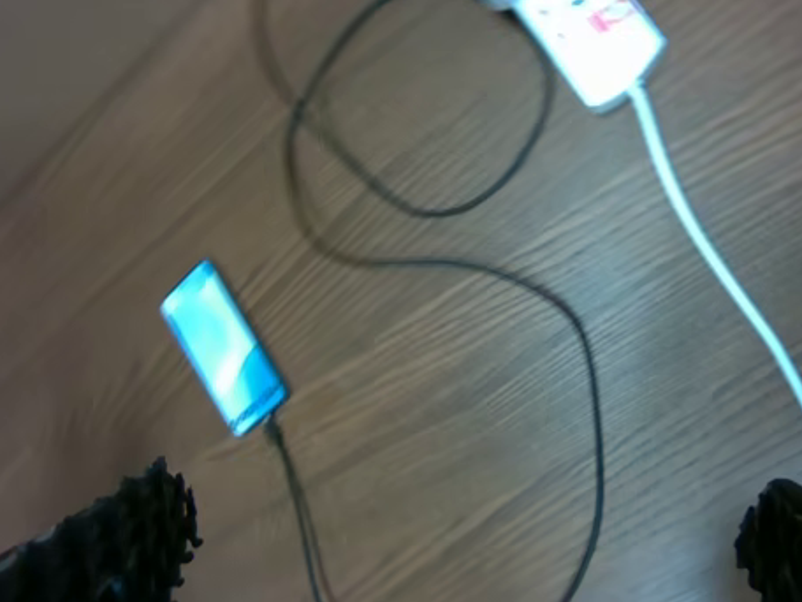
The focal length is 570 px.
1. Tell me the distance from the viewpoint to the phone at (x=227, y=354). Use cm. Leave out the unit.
53.2
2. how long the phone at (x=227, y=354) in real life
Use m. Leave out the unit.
0.157
